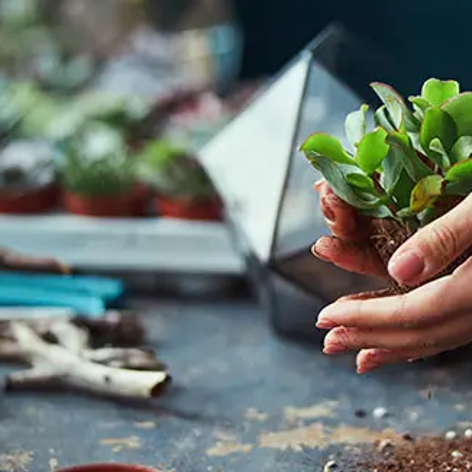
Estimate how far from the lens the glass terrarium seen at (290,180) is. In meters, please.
It's about 1.216 m away.
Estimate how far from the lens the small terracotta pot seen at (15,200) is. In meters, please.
It's about 1.346 m away.
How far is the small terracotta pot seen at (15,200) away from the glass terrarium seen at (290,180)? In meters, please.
approx 0.239 m
